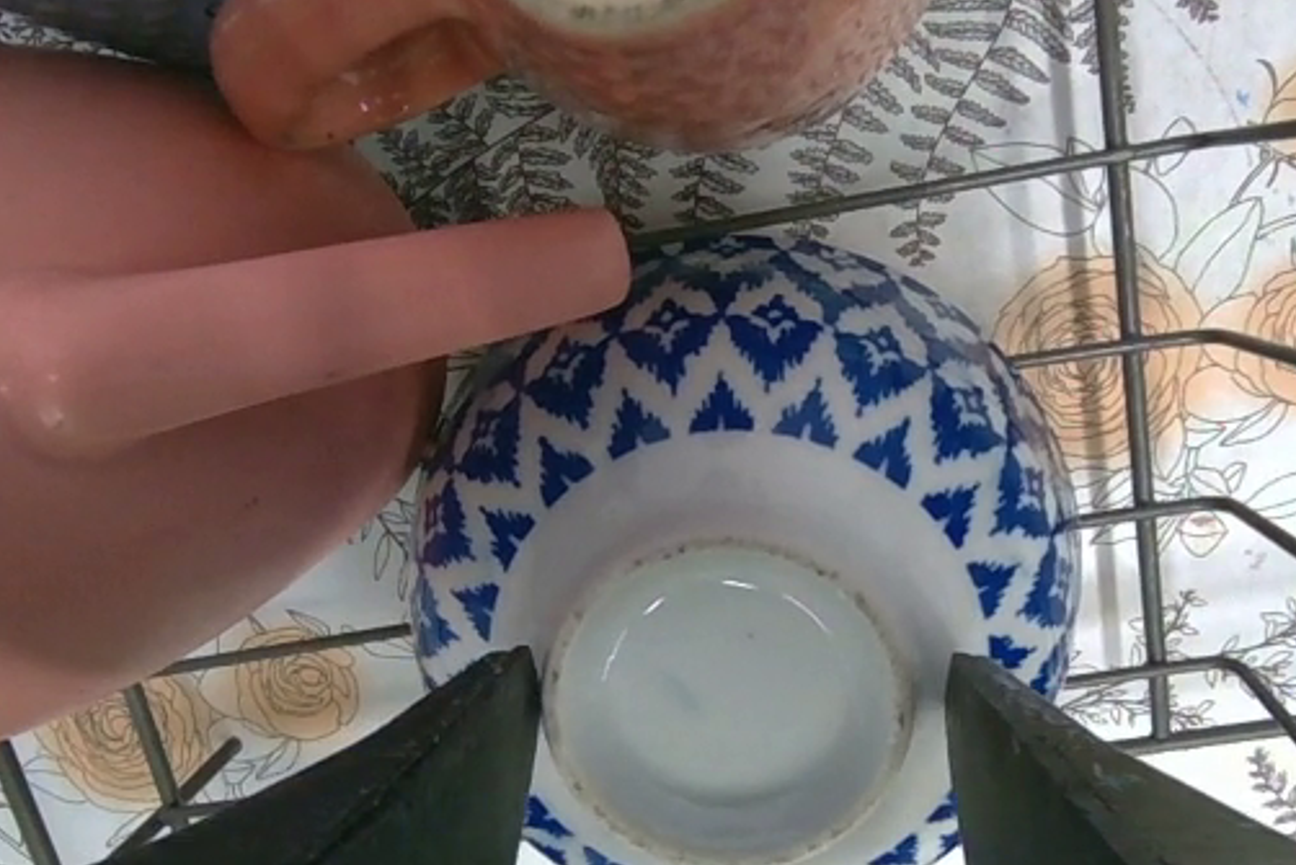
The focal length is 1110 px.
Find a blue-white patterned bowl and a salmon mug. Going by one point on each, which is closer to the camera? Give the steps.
Blue-white patterned bowl: pixel (747, 486), depth ≈ 14.1 cm
Salmon mug: pixel (63, 329), depth ≈ 9.4 cm
Comparison: 9.4 < 14.1
Closer: salmon mug
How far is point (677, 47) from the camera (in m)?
0.10
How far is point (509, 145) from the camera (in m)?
0.20
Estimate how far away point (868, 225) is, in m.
0.20
